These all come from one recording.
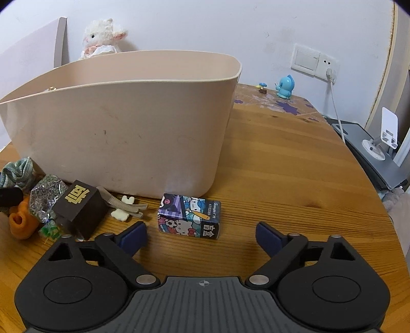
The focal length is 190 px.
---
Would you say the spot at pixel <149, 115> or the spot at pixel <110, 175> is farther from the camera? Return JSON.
{"result": "spot at pixel <110, 175>"}
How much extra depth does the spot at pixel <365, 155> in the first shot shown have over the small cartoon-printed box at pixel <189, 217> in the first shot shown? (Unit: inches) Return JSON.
{"result_in": 9.3}
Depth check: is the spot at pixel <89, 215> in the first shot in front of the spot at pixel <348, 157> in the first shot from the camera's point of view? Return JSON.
{"result": true}
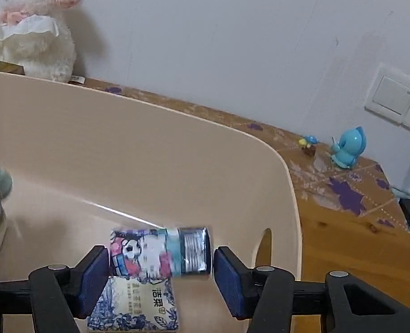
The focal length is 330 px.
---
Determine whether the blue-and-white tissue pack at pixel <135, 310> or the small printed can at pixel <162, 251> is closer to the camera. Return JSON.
{"result": "small printed can"}
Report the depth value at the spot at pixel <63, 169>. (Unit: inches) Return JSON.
{"result_in": 11.8}
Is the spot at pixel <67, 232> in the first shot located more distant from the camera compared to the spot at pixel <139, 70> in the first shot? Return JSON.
{"result": false}
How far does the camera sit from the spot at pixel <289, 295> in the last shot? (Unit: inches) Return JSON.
{"result_in": 3.2}
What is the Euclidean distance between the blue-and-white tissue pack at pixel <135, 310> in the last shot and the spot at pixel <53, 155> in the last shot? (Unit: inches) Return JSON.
{"result_in": 6.5}
